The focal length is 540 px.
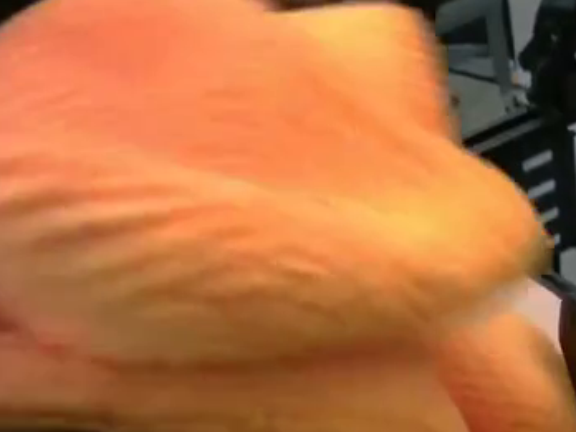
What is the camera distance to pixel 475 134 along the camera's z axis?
27.49 inches

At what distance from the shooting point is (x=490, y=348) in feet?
0.247

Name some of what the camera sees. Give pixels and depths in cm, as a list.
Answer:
- orange towel (184,245): 5.6 cm

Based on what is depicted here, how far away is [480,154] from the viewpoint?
0.646 metres

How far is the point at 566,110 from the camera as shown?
66.1cm

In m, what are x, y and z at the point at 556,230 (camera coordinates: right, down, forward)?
(0.375, 0.020, 0.697)

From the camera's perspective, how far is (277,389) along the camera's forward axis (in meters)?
0.061

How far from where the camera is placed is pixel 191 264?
5.5cm

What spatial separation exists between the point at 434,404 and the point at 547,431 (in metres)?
0.023

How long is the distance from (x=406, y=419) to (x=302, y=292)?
22 mm

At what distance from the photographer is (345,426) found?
6.1cm

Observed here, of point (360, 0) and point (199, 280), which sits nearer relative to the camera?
point (199, 280)

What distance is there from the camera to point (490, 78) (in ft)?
10.235

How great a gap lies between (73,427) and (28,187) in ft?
0.084

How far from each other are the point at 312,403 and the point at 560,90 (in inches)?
27.94

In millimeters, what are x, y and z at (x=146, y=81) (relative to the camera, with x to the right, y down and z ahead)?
(-15, -15, 64)
